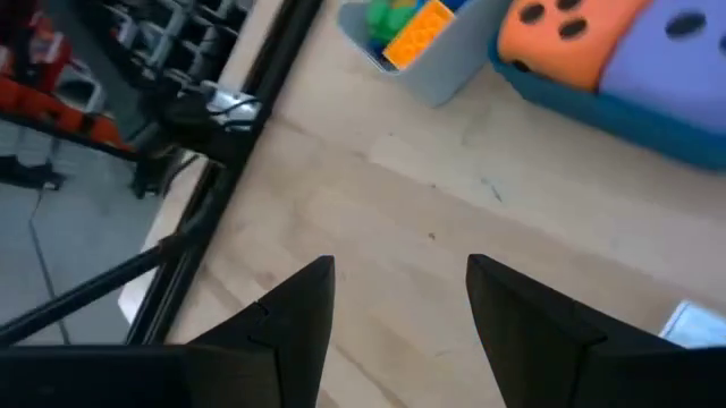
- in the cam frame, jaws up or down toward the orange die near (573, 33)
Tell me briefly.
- Up.
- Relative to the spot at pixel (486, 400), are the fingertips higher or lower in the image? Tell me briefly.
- The fingertips are higher in the image.
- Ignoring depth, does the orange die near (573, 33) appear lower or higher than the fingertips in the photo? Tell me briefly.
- The orange die near (573, 33) is higher in the photo.
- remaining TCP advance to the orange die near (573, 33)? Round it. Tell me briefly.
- 6 in from the fingertips.
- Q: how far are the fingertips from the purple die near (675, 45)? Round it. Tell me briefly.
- It measures 9 in.
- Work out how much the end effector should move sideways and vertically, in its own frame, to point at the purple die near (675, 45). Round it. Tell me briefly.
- It's 6 in to the right and 3 in up.
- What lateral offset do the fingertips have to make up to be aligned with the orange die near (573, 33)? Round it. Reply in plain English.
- 5 in to the right to line up with the orange die near (573, 33).
